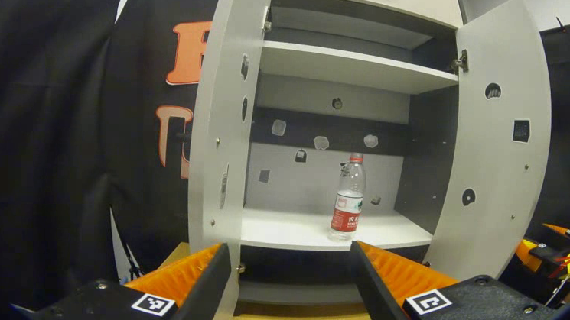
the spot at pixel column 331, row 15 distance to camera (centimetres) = 53
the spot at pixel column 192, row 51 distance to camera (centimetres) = 84
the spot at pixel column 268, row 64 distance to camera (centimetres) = 60
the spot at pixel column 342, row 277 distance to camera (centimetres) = 63
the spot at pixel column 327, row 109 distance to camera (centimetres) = 74
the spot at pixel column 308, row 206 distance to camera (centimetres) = 77
